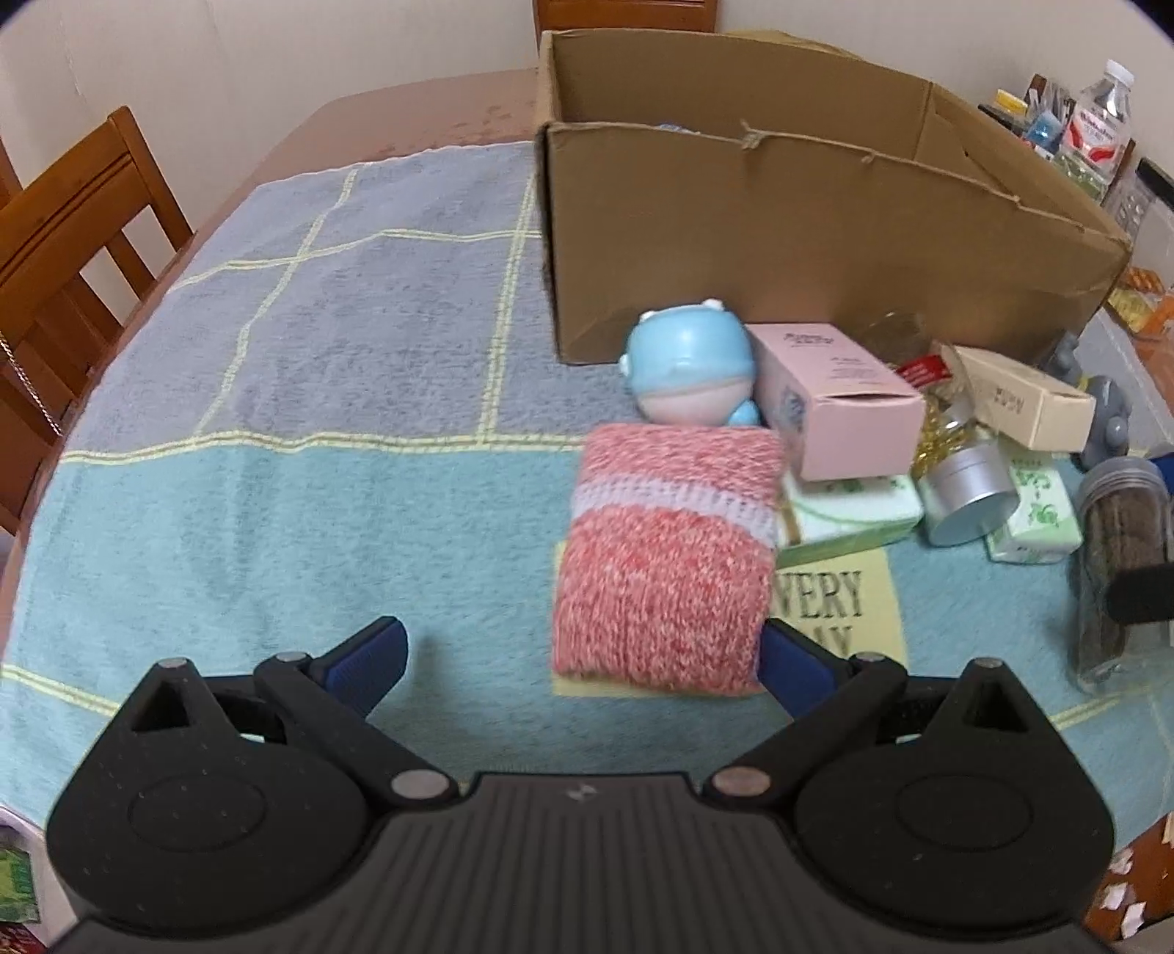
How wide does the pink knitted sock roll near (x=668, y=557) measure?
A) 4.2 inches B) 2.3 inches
B
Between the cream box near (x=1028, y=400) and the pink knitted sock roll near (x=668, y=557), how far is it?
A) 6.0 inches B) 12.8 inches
A
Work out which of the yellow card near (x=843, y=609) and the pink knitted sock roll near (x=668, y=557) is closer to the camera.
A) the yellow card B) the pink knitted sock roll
B
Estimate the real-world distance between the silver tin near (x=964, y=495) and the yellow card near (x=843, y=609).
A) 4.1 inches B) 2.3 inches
B
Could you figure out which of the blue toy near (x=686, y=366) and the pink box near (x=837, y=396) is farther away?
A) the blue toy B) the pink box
A
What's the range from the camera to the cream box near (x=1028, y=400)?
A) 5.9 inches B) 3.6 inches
A
